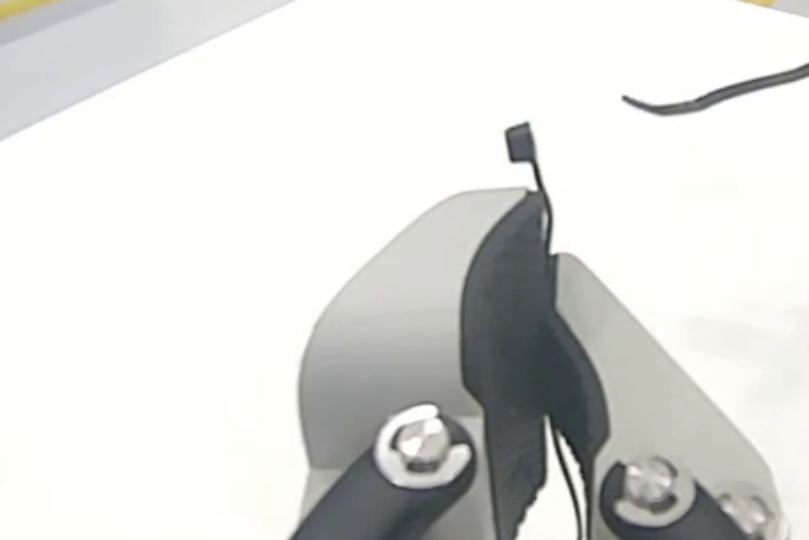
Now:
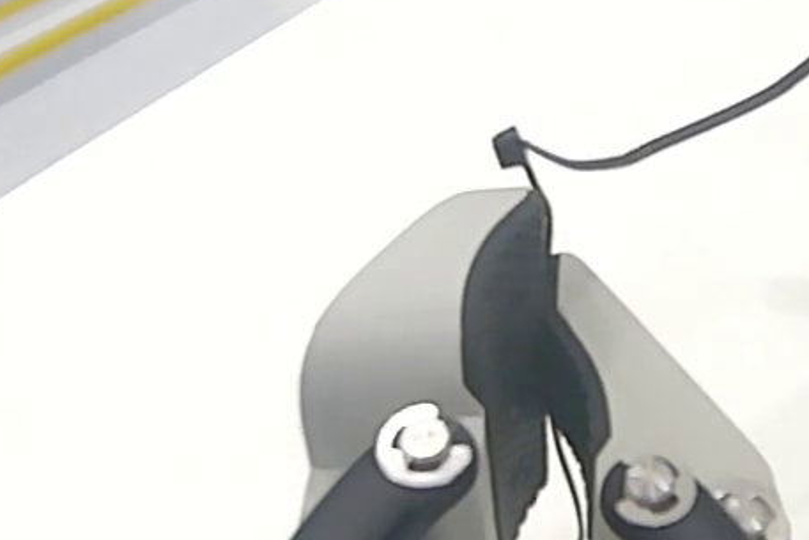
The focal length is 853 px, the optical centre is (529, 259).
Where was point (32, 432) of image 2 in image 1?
out of view
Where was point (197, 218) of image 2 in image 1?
[120, 234]
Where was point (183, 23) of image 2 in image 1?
[61, 42]
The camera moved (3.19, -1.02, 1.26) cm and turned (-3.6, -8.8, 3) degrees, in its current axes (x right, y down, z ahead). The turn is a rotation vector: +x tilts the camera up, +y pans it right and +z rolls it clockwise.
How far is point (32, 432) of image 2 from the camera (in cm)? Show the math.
Match in image 1: out of view, so can't triangulate
Depth ≈ 34.0 cm
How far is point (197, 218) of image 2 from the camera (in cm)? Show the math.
Match in image 1: (120, 234)
Lens distortion: small
With the camera's turn undone = (120, 234) rotated by (3.6, 8.8, -3) degrees = (268, 200)
Shift in x = 268 - 197 = 71 px
Pixels from centre = 268 - 529 = -261 px
Depth = (focal length · move right - pixels from centre · move ahead) / shift = (853 · 3.19 - (-261) · 1.26) / 71 = (2721.07 - (-328.86)) / 71 = 3049.93 / 71 = 43.0 cm
